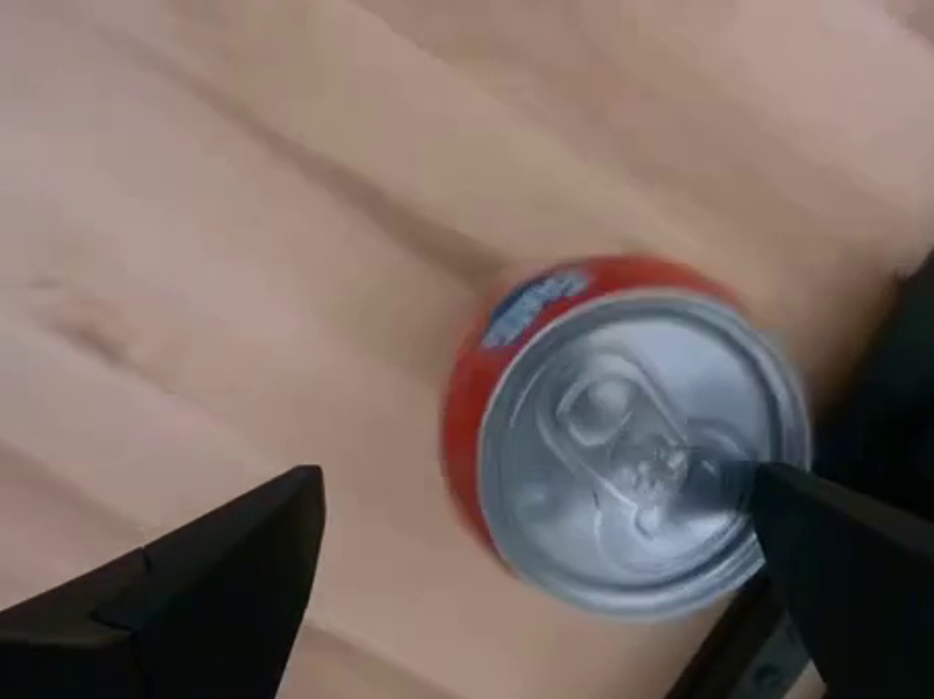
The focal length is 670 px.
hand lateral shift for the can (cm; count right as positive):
1.2
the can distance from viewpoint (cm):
10.7
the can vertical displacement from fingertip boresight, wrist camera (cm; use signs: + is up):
1.4
